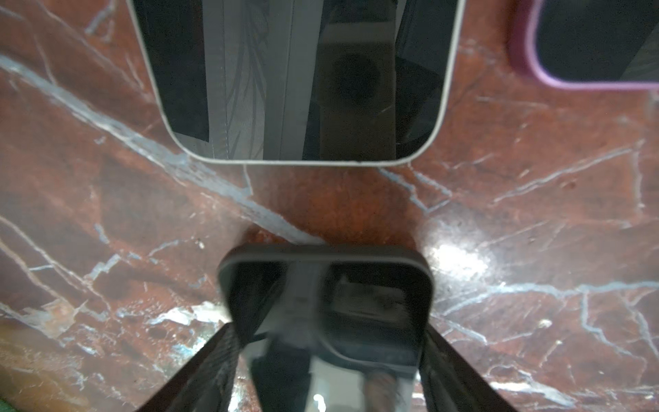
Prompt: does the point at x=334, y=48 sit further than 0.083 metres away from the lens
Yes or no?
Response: No

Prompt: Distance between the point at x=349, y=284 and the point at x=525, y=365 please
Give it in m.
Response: 0.089 metres

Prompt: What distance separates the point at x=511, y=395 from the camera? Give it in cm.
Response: 10.7 centimetres

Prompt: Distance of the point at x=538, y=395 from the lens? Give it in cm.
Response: 10.5 centimetres

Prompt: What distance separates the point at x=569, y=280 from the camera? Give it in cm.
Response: 7.9 centimetres

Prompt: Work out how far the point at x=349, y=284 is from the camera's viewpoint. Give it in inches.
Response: 3.0 inches

